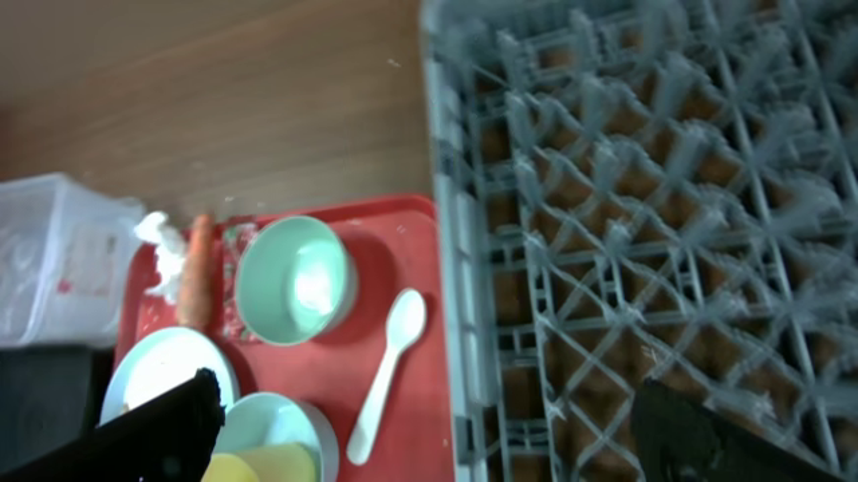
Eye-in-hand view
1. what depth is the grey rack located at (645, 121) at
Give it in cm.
35.6 cm
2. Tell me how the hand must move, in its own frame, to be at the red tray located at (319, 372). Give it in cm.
10.1 cm left / 21.4 cm down / 24.9 cm forward
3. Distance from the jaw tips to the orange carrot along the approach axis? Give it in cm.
31.4 cm
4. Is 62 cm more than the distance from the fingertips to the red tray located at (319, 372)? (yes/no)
Yes
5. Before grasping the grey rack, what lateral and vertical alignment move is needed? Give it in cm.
17.9 cm right / 1.2 cm up
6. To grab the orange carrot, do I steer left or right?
Left
